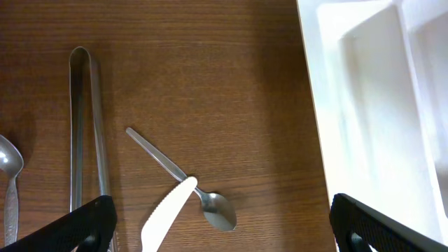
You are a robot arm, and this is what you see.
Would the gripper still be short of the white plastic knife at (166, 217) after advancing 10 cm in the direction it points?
No.

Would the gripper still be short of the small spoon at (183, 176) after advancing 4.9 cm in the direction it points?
Yes.

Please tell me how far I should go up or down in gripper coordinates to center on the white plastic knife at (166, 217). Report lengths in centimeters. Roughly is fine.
Down by 10 cm.

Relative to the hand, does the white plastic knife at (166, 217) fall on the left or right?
Left.

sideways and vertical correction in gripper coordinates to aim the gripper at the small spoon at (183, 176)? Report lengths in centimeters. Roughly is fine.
Left by 4 cm / down by 7 cm.

